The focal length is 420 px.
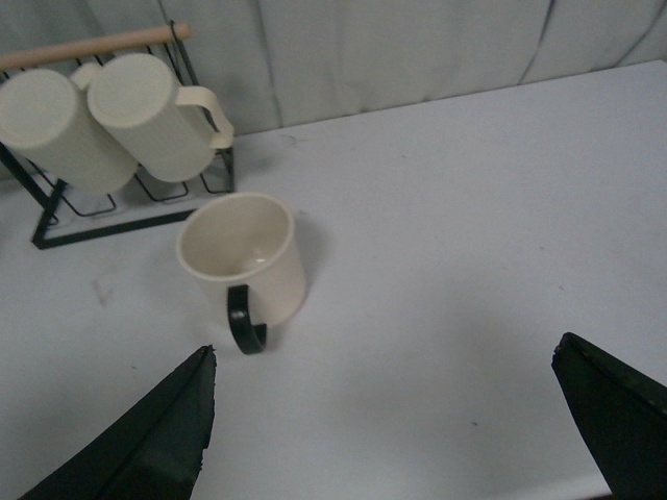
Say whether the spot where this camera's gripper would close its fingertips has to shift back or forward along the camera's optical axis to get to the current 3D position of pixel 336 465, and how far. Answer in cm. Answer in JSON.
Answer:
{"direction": "forward", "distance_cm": 19.2}

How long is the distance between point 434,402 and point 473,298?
104mm

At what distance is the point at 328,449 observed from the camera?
11.78 inches

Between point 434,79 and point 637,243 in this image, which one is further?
point 434,79

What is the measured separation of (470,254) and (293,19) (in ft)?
1.030

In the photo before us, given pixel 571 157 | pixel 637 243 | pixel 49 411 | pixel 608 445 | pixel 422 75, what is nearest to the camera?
pixel 608 445

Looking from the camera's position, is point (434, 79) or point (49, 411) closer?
point (49, 411)

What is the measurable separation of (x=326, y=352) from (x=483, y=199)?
24.2 cm

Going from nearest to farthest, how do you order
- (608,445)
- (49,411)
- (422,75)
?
1. (608,445)
2. (49,411)
3. (422,75)

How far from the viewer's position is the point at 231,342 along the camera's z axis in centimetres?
36.5

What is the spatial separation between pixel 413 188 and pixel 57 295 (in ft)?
1.292

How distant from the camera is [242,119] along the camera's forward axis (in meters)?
0.550

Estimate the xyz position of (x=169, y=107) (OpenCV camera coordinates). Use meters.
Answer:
(-0.139, -0.124, 0.348)

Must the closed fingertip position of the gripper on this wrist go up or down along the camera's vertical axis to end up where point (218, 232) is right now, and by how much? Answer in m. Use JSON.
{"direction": "up", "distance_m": 0.042}

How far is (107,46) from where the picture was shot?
15.17 inches

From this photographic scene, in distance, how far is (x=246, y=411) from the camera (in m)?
0.323

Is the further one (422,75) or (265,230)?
(422,75)

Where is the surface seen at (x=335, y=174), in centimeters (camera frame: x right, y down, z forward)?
(0.1, -9.7, 50.0)

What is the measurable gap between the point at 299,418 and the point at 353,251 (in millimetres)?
171

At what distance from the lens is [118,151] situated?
0.396 metres

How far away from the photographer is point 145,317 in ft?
1.282

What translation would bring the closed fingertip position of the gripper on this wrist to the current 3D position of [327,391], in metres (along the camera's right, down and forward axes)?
(-0.013, 0.085, 0.227)

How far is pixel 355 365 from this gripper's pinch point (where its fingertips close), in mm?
249

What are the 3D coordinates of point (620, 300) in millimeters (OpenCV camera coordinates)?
(246, 39, 353)

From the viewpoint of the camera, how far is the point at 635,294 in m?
0.356

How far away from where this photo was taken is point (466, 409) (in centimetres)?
30.7

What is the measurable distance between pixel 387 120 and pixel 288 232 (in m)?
0.314
